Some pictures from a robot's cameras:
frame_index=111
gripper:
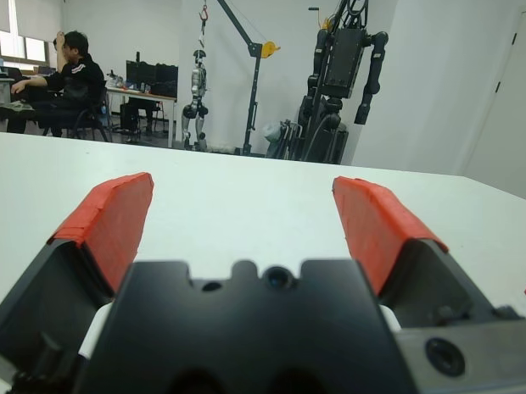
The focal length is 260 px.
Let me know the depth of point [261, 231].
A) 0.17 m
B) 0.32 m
B
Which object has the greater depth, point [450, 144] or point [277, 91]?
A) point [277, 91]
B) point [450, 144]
A
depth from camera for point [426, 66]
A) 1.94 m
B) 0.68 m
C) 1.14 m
A
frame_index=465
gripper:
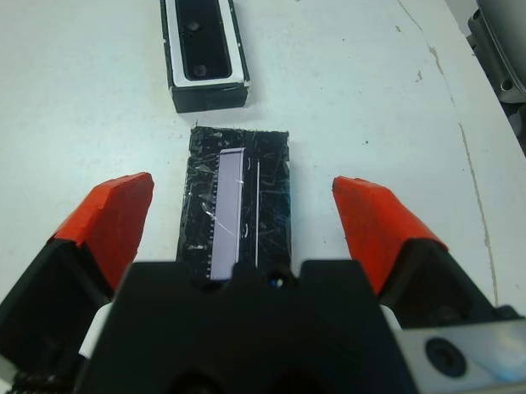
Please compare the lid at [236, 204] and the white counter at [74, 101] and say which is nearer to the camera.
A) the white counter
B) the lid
B
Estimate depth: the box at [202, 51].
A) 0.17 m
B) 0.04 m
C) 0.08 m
A
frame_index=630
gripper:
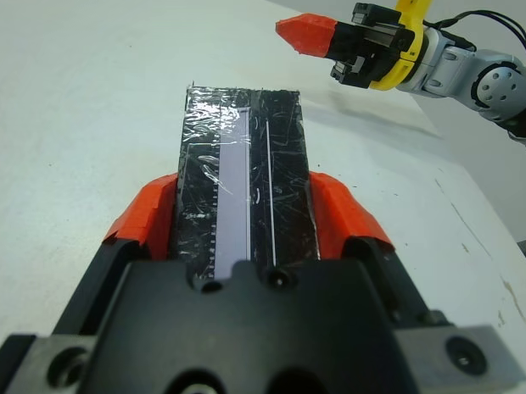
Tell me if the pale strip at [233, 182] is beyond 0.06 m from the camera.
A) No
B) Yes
B
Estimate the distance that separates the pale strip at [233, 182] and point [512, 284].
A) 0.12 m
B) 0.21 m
B
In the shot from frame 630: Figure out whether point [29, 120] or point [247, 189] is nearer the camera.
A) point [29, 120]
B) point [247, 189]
B
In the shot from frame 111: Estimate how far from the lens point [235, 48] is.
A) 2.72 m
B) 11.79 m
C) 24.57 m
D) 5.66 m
A
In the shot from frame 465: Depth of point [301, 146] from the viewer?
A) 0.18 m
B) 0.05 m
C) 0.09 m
A
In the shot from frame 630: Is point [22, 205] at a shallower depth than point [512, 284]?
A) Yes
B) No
A
